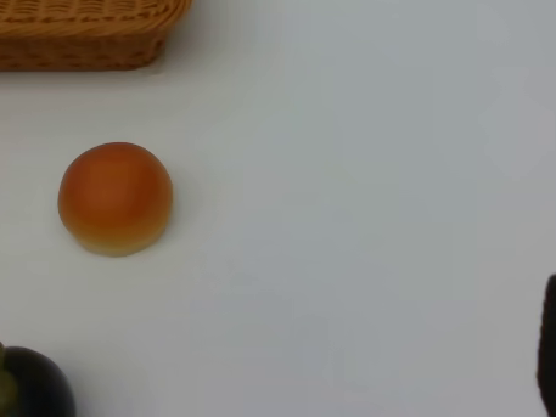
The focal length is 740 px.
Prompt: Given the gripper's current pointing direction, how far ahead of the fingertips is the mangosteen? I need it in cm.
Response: 17.1 centimetres

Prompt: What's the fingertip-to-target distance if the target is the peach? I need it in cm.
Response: 30.2 centimetres

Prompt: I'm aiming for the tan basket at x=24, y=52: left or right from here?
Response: Left

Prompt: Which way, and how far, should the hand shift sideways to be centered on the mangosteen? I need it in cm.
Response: Left: 9.5 centimetres

